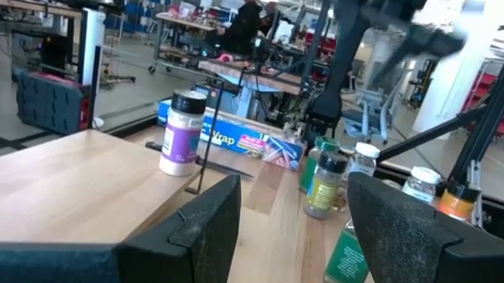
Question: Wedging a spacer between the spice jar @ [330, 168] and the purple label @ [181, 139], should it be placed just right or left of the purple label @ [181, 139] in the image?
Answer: right

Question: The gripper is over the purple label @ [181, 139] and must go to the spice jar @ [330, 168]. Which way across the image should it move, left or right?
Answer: right

